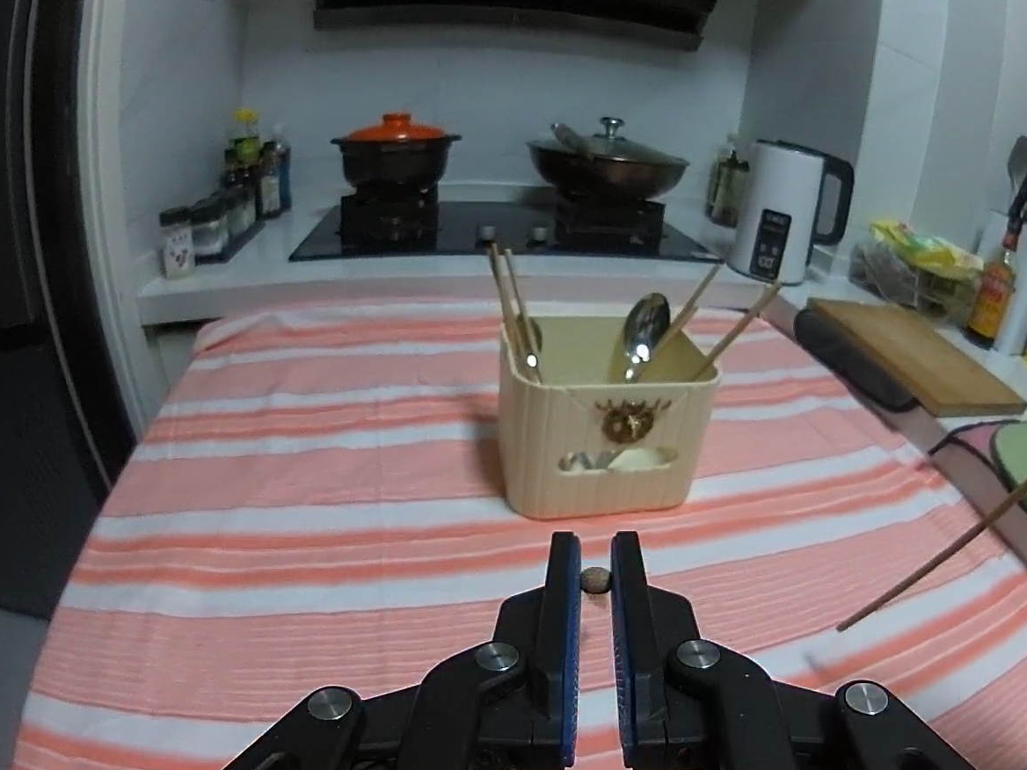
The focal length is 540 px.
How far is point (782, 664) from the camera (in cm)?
32.9
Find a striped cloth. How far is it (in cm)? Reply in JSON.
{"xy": [309, 520], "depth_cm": 38.8}
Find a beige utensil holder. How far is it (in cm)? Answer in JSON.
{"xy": [562, 429], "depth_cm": 38.7}
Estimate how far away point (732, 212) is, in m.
1.291
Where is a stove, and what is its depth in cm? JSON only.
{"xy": [362, 227], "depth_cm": 86.9}
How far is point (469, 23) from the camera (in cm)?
99.4
